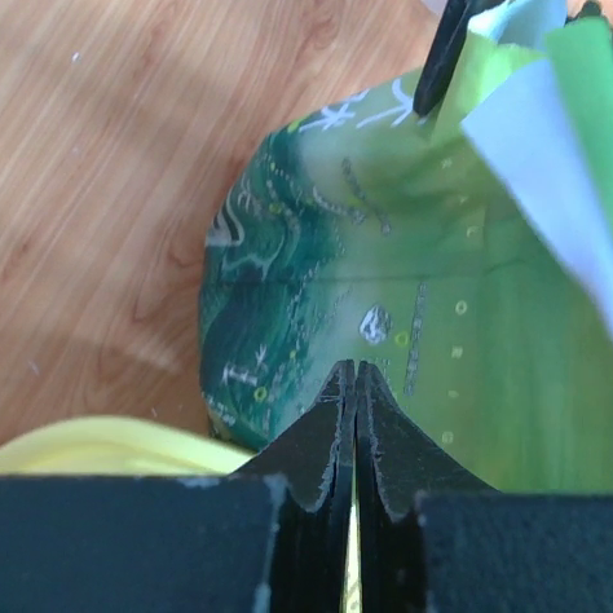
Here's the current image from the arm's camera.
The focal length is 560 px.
<question>Please estimate the fingertips' distance from the green bag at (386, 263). Use meters.</question>
<answer>Roughly 0.067 m</answer>
